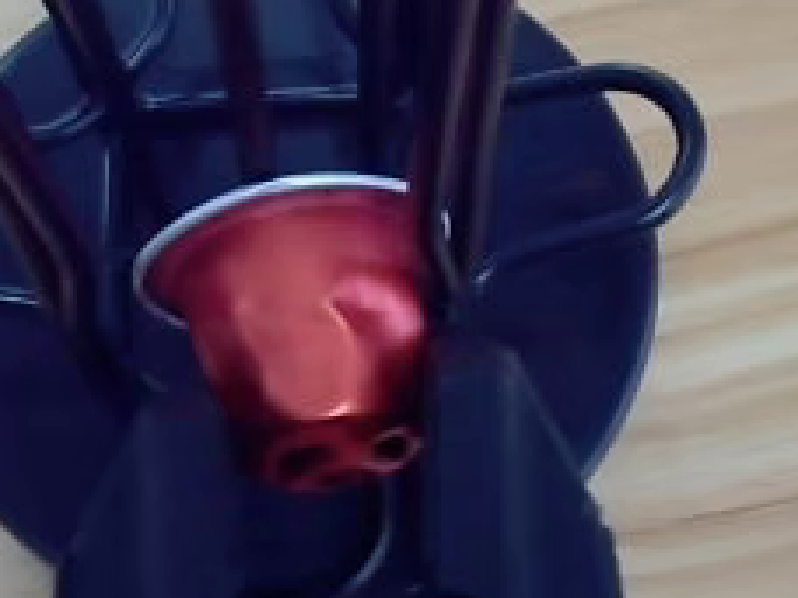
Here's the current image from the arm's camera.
What distance separates the red capsule from the camera? Tell me briefly. Its depth is about 10 cm.
Before I do anything, I need to know how wide the red capsule is. Tell me briefly. Just about 2 cm.
